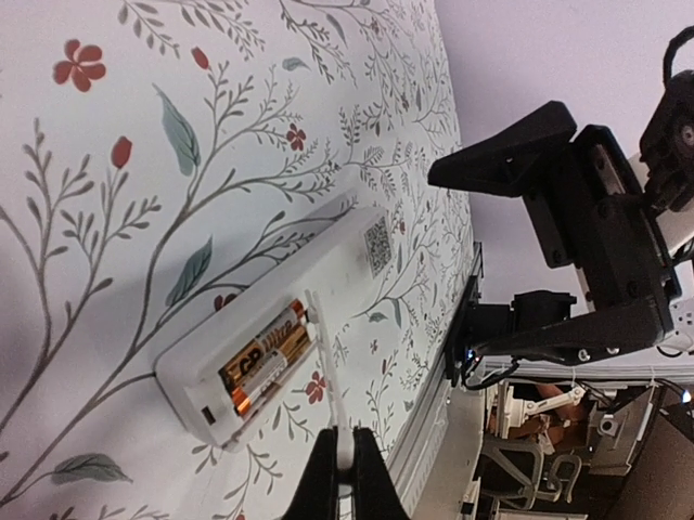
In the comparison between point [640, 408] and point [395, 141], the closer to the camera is point [395, 141].
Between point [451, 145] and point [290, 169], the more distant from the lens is point [451, 145].
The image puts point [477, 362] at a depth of 54.9 cm.
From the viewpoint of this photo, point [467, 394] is 56.3 cm away.
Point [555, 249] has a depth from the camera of 18.3 cm.
